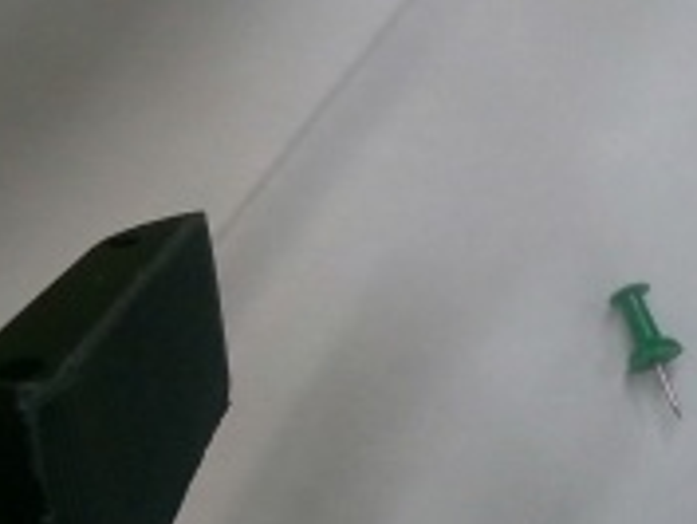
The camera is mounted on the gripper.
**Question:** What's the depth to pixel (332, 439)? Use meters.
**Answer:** It's roughly 0.132 m from the lens.

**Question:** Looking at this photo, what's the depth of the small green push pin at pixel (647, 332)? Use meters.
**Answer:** The small green push pin at pixel (647, 332) sits about 0.132 m away.

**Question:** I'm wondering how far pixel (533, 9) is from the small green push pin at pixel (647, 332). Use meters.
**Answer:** About 0.068 m.

